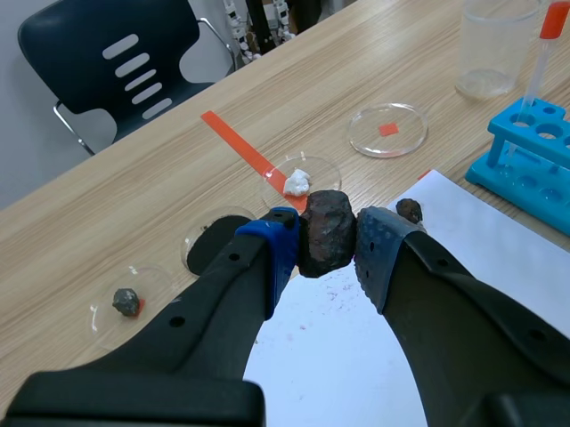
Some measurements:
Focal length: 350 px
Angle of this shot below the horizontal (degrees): 50°
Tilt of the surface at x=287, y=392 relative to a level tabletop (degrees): 1°
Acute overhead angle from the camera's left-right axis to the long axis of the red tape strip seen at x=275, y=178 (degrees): 56°
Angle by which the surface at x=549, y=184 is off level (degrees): 3°
